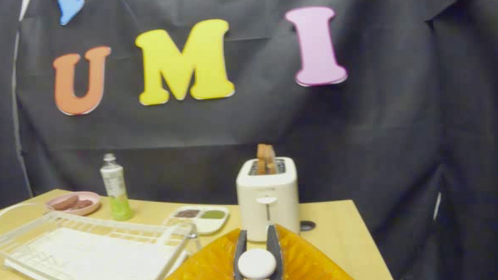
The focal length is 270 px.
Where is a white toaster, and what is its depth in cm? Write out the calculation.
Location: (268, 199)
Edges: (238, 201), (298, 197)
Size in the image = √((298 - 238)² + (201 - 197)²) = 60 px
Real size ≈ 12.4 cm
Depth = focal length × real size / size in the image = 270 × 12.4 / 60 = 55.8 cm
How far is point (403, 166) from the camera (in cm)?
81.6
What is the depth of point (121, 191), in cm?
66.1
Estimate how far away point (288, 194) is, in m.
0.524
